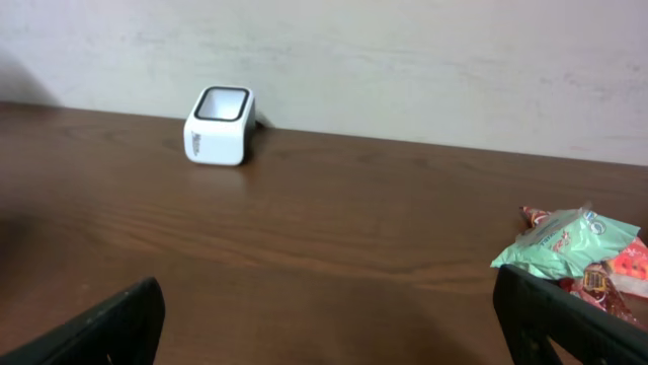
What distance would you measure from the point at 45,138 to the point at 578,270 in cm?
75.2

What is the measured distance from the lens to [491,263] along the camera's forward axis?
343mm

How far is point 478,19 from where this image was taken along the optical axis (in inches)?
19.06

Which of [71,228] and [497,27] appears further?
[497,27]

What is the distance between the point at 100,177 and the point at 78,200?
0.053 m

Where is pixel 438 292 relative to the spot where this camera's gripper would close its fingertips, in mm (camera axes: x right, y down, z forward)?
(111, 70, 212)

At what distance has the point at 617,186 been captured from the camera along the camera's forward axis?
496mm

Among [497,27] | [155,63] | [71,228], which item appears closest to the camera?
[71,228]

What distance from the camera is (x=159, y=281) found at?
0.304m

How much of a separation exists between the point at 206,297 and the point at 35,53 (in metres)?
0.645

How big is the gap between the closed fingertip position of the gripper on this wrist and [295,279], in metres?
0.228

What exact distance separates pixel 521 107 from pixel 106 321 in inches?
24.31

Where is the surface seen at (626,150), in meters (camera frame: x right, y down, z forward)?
(0.512, -0.051, 0.546)

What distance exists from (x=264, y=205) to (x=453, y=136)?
36.2 centimetres

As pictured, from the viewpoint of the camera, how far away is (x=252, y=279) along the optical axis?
1.021 feet

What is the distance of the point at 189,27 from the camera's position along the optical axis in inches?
21.75

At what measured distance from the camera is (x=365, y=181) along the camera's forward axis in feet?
1.548

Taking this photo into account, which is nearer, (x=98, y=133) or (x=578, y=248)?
(x=578, y=248)

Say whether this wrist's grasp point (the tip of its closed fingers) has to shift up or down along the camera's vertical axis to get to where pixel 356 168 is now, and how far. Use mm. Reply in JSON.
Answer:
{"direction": "up", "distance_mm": 53}

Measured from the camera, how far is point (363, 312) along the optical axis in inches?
11.21

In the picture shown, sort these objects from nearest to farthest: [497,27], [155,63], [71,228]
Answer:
[71,228]
[497,27]
[155,63]

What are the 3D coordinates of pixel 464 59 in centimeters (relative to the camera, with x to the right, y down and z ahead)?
(22.5, -19.1, 51.4)

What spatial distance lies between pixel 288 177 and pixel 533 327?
40.5cm

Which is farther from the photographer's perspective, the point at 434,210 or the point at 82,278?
the point at 434,210

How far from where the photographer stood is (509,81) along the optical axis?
0.519 m

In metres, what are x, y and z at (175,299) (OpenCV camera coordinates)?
(-0.128, 0.104, 0.287)

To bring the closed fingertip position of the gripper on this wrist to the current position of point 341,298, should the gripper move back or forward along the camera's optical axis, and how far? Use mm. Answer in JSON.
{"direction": "forward", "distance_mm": 202}
